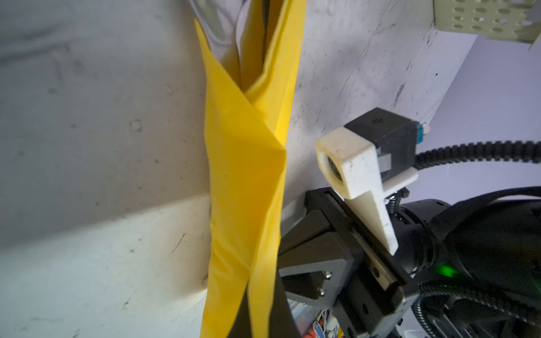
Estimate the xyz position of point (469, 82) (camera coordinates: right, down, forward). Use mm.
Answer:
(487, -185, 451)

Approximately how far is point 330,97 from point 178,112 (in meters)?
0.111

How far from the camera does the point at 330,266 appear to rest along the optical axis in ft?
0.426

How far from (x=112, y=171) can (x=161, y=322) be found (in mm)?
116

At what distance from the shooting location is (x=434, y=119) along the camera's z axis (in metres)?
0.509

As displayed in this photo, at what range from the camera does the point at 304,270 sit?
13.4cm

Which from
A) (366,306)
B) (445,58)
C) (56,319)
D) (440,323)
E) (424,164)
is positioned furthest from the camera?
(445,58)

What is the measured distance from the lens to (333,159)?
105mm

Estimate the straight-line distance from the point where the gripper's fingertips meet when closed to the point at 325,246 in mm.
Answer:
61

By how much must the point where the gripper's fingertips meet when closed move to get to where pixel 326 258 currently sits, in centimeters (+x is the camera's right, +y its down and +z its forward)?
(4.2, 0.8, 3.6)

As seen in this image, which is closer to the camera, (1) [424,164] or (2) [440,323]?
(1) [424,164]

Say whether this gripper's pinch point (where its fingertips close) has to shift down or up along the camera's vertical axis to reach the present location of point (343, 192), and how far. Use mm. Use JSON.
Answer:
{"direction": "up", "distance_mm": 36}

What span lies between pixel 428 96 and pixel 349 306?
38.5cm

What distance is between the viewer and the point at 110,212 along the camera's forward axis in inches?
3.08

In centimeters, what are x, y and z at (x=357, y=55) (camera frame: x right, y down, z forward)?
(7.0, -7.8, 14.4)

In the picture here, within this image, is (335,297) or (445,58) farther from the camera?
(445,58)

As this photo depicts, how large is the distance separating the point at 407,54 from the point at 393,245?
192 mm

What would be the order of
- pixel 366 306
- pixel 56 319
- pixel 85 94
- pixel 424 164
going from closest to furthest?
pixel 85 94
pixel 56 319
pixel 424 164
pixel 366 306

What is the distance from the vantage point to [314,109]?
0.138m

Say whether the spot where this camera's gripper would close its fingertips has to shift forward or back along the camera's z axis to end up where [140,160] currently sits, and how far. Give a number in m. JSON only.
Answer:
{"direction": "back", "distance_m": 0.018}

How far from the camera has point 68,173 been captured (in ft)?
0.210

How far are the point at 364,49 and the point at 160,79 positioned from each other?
14.8 centimetres

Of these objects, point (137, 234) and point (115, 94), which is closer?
point (115, 94)

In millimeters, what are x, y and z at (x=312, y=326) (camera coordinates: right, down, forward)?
(160, 511, 648)

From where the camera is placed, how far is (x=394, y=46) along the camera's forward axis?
176mm

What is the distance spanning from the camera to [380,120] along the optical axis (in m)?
0.104

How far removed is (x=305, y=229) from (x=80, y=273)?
0.434ft
